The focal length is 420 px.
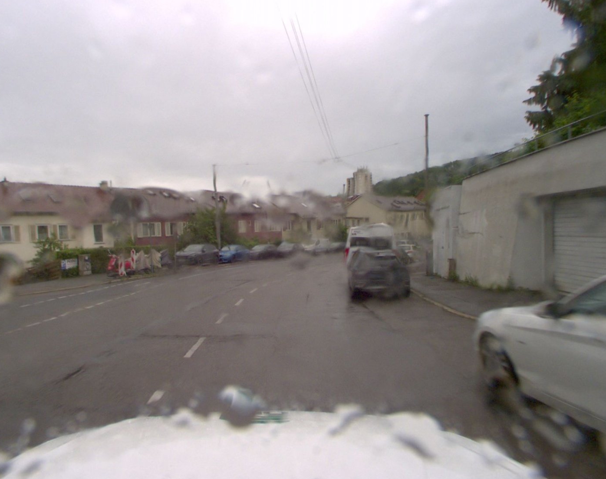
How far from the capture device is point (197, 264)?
28.2 meters

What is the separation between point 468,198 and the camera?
1761 cm

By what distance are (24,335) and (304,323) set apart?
560 cm

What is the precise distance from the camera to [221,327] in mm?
8483

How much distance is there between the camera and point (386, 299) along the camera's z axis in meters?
13.4

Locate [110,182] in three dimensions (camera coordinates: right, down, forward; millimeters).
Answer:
(-20370, -5918, 42119)

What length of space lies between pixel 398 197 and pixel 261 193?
31.6m

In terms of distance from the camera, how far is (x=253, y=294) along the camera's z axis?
48.2 feet

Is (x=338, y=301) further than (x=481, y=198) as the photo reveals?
No

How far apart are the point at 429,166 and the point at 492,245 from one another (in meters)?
18.2

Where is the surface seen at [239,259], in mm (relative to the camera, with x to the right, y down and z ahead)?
(-5377, 1581, 34310)

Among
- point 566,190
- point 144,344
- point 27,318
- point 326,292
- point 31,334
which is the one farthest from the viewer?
point 326,292

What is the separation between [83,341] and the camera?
6.92 metres

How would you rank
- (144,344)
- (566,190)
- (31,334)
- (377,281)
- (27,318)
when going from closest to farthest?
1. (144,344)
2. (31,334)
3. (27,318)
4. (566,190)
5. (377,281)

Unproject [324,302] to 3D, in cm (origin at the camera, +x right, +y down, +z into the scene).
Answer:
(58, 190, 1295)

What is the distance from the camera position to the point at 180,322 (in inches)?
347

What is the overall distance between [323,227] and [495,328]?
60.9 m

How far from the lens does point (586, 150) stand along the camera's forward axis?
10116 mm

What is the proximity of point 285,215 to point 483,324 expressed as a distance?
5462 cm

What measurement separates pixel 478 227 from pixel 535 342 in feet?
41.9

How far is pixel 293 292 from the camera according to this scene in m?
15.7

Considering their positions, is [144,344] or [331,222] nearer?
[144,344]

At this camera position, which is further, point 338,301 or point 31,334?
point 338,301
